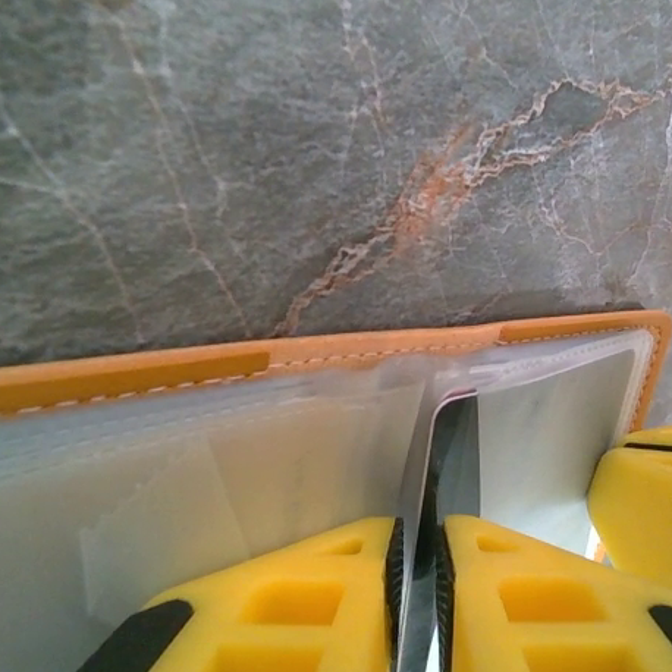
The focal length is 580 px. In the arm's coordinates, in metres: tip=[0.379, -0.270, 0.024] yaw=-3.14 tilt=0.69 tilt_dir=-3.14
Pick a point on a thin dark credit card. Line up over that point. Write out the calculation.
Thin dark credit card: at (458, 449)
Where the gripper would land: (418, 540)
Offset right in the picture ~ 0.009 m
Offset up in the picture ~ 0.013 m
Picture right, in the arm's axes = (cos(yaw), sin(yaw)) = (cos(-3.14), sin(-3.14)) = (-1.000, -0.002)
Picture up, in the arm's axes = (-sin(yaw), cos(yaw)) = (0.002, -1.000)
Move = offset right * picture right + offset up * picture up = 0.009 * (-1.000, -0.002) + 0.013 * (0.002, -1.000) = (-0.009, -0.013) m
Goal = tip + move = (0.379, -0.270) + (-0.009, -0.013) = (0.370, -0.283) m
Length of the move = sqrt((-0.009)**2 + (-0.013)**2) = 0.016 m
Lined up before moving (within 0.02 m)? 0.016 < 0.02, so yes
